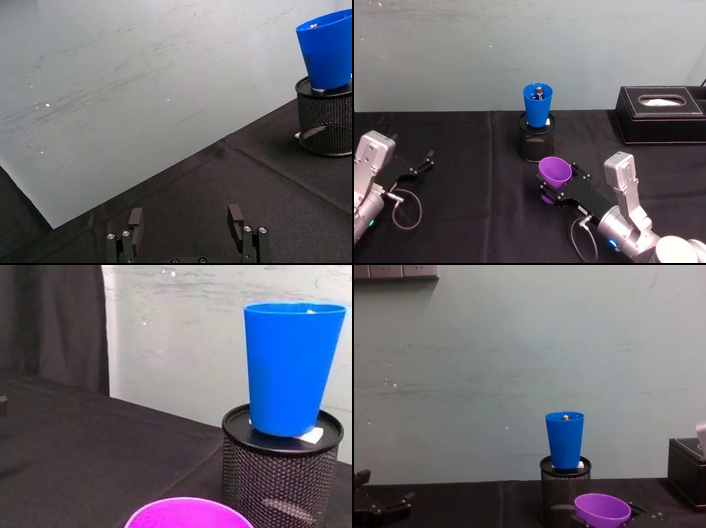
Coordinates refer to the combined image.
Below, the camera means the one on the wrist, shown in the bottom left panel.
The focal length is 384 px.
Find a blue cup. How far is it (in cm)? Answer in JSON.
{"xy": [293, 369], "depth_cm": 23.2}
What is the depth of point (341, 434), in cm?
25.5
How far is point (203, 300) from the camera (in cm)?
80.6
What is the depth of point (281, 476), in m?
0.250
